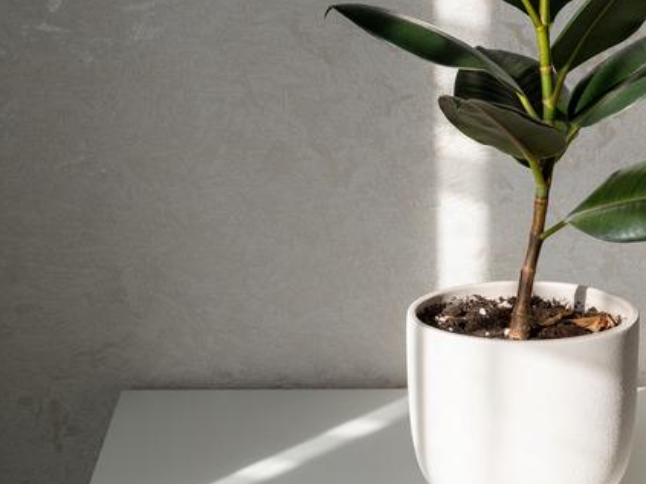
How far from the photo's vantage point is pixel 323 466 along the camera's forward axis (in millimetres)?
1089

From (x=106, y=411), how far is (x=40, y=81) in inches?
14.2

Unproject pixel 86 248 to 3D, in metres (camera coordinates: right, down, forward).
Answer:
(-0.25, 0.01, 1.25)

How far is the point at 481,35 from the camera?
120 cm

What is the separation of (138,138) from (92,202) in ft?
0.28

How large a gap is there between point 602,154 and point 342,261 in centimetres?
30

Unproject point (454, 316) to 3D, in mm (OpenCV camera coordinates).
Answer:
(110, 62, 971)

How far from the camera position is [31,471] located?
130cm

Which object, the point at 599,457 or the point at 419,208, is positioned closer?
the point at 599,457

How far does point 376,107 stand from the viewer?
1219 millimetres

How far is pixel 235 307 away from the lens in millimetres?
1263

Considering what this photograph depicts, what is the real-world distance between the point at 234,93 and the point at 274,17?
0.09m

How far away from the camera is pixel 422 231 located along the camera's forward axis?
1.25 m

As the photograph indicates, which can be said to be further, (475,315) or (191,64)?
(191,64)

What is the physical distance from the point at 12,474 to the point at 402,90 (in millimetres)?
592

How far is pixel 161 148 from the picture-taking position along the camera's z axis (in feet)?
4.03

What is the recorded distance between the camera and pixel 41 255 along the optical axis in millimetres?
1249

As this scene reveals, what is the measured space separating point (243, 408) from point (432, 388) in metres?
0.36

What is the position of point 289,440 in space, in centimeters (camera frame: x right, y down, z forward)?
(-3, 19, 114)

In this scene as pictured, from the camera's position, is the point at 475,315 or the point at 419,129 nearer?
the point at 475,315

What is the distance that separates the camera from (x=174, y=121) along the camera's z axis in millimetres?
1220
